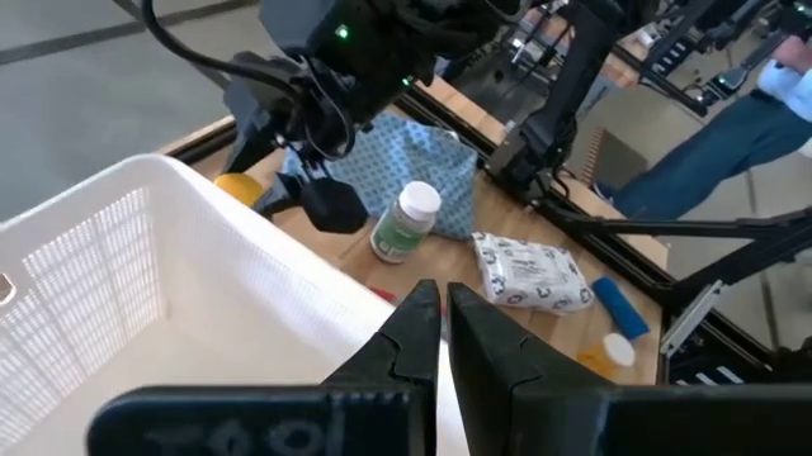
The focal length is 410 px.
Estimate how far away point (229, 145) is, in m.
0.58
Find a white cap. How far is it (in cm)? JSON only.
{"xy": [419, 198], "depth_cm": 50.4}
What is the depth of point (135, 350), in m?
0.39
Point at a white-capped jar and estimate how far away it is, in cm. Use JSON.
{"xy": [407, 221], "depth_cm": 50.4}
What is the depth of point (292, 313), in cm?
33.3
